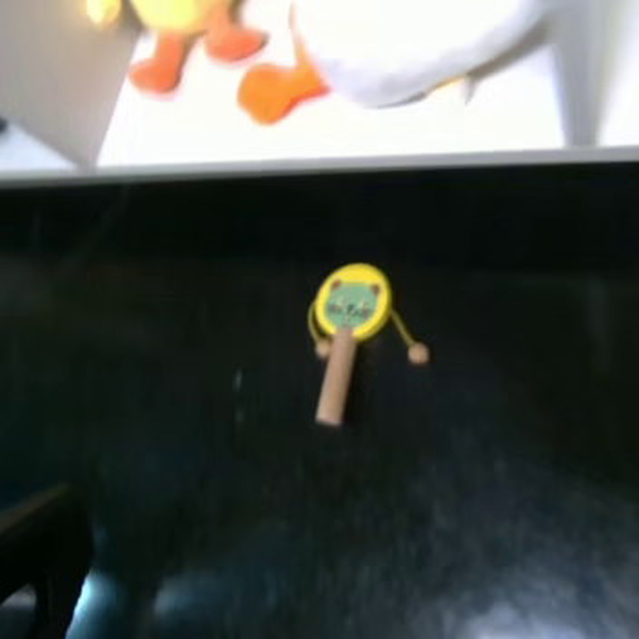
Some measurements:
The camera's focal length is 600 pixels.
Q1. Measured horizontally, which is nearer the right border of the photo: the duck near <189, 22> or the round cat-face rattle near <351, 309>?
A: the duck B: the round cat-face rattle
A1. B

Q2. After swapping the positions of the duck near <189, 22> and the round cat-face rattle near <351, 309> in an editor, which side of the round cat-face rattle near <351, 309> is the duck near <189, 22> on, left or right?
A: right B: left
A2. A

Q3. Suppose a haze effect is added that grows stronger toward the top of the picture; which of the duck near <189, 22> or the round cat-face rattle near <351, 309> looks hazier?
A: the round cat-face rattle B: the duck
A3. B

